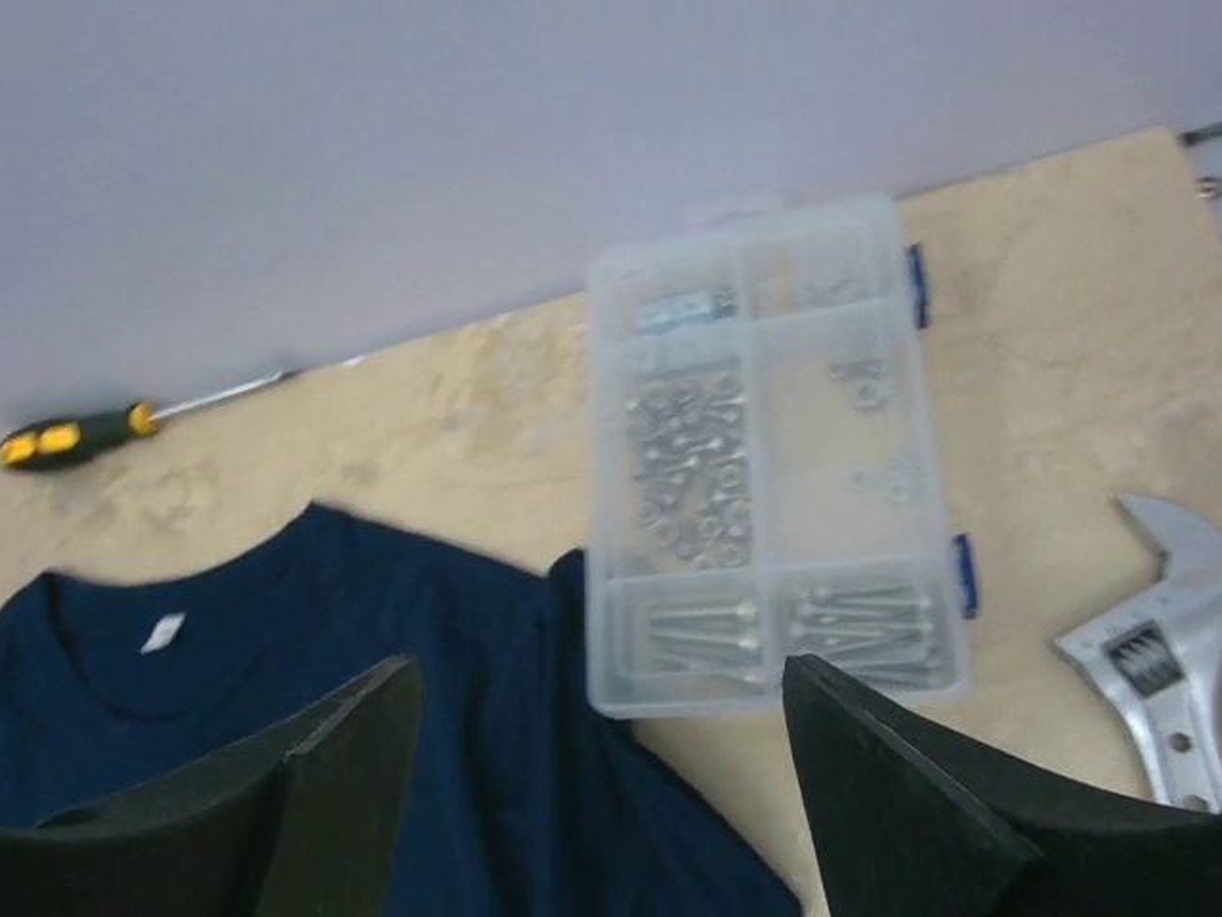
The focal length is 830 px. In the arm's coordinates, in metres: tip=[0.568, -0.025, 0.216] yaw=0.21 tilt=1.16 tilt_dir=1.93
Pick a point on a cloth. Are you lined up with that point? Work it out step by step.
Cloth: pixel (50, 711)
Spot straight below the gripper: (774, 748)
Offset right in the image ~ -0.383 m
Offset up in the image ~ 0.031 m
Image right, in the arm's axes = (cos(yaw), sin(yaw)) = (cos(0.21), sin(0.21)) = (0.978, 0.208)
Image up, in the arm's axes = (-sin(yaw), cos(yaw)) = (-0.208, 0.978)
Move = offset right * image right + offset up * image up = -0.383 * (0.978, 0.208) + 0.031 * (-0.208, 0.978) = (-0.381, -0.049) m
New position = tip + move = (0.568, -0.025) + (-0.381, -0.049) = (0.187, -0.074) m
Length of the move = sqrt((-0.381)**2 + (-0.049)**2) = 0.384 m
Lined up (within 0.02 m)? 0.384 >= 0.02, so no
